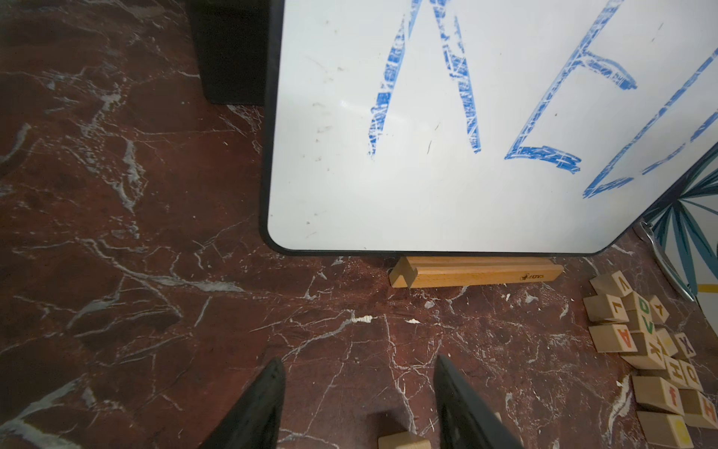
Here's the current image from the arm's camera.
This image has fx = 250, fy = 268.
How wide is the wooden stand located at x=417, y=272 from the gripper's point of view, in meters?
0.024 meters

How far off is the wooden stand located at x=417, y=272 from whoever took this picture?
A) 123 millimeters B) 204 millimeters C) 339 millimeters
B

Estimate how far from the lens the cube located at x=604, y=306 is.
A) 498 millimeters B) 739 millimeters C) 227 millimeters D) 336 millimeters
D

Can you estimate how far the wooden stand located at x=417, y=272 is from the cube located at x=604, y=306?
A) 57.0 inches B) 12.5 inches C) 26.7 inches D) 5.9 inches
B

